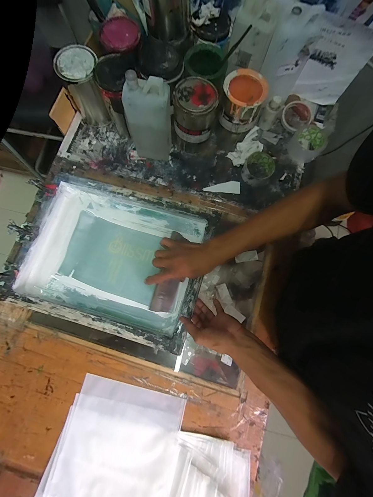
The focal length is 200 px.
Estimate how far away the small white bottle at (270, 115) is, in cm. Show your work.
Opposite edges: (279, 96), (261, 129)
Physical size ~ 10.9 cm
Size in the image = sqrt((279 - 261)**2 + (129 - 96)**2) = 38 px
Distance = focal length * physical size / size in the image = 200 * 10.9 / 38 = 57.4 cm
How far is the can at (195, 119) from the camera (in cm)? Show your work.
Opposite edges: (193, 76), (193, 152)
Physical size ~ 20.6 cm
Size in the image = 152 - 76 = 76 px
Distance = focal length * physical size / size in the image = 200 * 20.6 / 76 = 54.2 cm
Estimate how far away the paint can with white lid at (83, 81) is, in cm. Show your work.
Opposite edges: (73, 44), (91, 124)
Physical size ~ 22.5 cm
Size in the image = sqrt((91 - 73)**2 + (124 - 44)**2) = 82 px
Distance = focal length * physical size / size in the image = 200 * 22.5 / 82 = 54.9 cm
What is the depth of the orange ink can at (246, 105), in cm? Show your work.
Opposite edges: (241, 68), (241, 133)
Physical size ~ 17.1 cm
Size in the image = 133 - 68 = 65 px
Distance = focal length * physical size / size in the image = 200 * 17.1 / 65 = 52.6 cm
